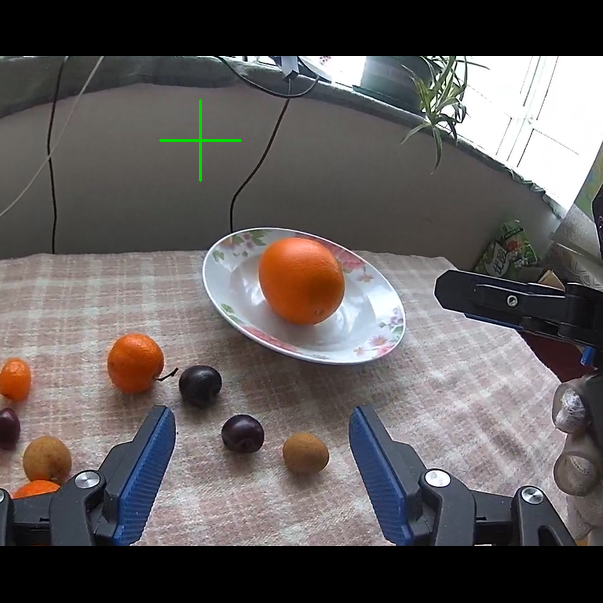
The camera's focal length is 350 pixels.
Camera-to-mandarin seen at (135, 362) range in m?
0.181 m

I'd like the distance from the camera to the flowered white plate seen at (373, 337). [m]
0.280 m

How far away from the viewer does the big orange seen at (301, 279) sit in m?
0.246 m

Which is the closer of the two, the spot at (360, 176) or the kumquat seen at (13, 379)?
the kumquat seen at (13, 379)

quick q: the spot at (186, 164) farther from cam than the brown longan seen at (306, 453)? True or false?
true

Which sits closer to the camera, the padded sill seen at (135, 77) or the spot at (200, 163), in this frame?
the padded sill seen at (135, 77)

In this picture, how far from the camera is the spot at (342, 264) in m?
0.354 m

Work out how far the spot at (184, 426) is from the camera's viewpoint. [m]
0.191 m

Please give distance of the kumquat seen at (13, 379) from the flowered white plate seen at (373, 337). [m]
0.267 m

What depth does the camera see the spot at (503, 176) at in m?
0.671 m

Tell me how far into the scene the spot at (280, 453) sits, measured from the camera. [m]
0.199 m

